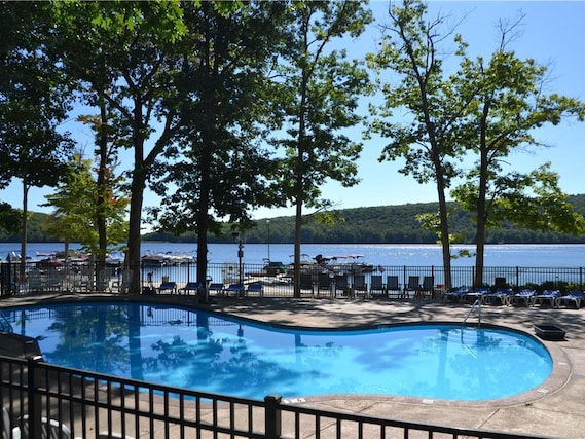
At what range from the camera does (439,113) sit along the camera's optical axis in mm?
26421

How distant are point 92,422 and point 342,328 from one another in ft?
30.6

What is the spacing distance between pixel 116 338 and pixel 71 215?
14436mm

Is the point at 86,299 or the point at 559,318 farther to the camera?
the point at 86,299

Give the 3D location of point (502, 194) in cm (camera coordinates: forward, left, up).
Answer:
(2547, -1108, 130)

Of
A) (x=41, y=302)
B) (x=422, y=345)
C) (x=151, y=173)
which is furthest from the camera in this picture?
(x=151, y=173)

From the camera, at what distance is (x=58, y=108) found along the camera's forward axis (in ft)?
71.5

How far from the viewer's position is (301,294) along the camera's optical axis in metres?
24.6

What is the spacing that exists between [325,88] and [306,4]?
439 centimetres

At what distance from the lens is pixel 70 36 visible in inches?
734

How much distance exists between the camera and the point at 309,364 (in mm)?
12735

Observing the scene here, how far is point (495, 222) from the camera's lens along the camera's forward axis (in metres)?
26.1

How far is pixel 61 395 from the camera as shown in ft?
14.1

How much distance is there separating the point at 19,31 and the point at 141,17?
843cm

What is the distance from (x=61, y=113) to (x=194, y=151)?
6204mm

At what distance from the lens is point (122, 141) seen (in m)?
27.0

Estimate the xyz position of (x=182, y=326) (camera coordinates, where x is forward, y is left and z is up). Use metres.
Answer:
(17.60, 3.95, -3.84)

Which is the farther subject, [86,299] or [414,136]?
[414,136]

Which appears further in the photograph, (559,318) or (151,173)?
(151,173)

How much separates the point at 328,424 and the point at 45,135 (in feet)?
64.5

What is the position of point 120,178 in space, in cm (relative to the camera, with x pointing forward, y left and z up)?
(2787, 972, 233)

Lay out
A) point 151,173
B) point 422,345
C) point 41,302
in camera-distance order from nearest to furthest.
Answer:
point 422,345 → point 41,302 → point 151,173

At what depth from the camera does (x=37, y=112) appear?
67.4 feet
